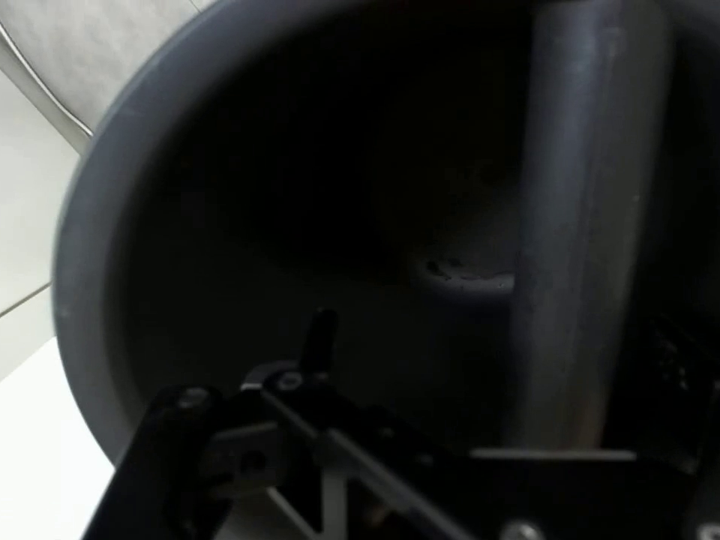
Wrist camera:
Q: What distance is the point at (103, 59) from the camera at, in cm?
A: 122.7cm
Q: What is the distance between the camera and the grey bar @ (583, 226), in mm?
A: 111mm
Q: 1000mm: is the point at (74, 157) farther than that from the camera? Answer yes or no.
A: yes
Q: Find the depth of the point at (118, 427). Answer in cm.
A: 13.2cm
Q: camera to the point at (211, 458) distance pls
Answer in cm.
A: 10.1cm
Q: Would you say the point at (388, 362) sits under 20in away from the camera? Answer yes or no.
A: yes
